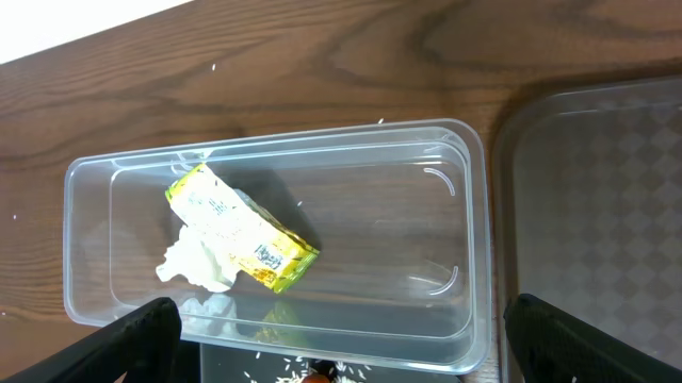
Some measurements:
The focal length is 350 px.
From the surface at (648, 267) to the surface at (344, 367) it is 233 millimetres.
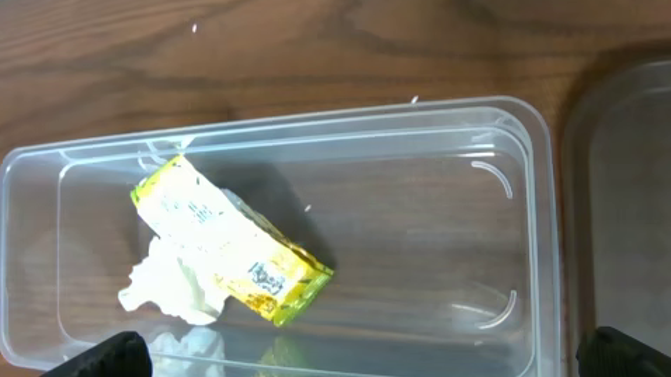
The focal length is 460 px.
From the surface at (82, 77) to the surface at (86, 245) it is 148 millimetres.
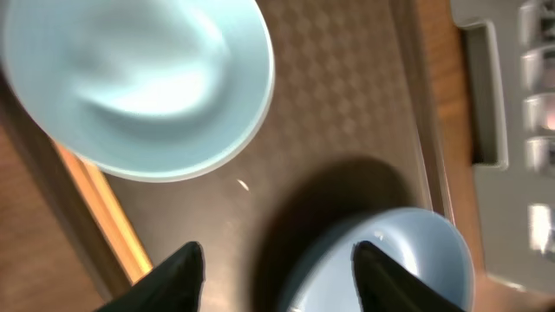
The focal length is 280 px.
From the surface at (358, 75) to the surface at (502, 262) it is 291 millimetres.
